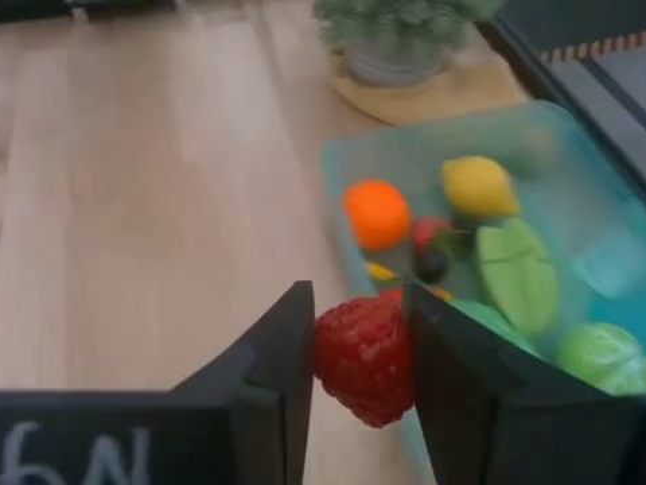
Prompt: From this vantage point, how far off is pixel (429, 443)?
Response: about 8.6 cm

Prompt: depth check: pixel (350, 338) vs pixel (24, 334), which is farther
Response: pixel (24, 334)

Prompt: closer to camera: pixel (82, 170) or pixel (404, 130)?
Response: pixel (404, 130)

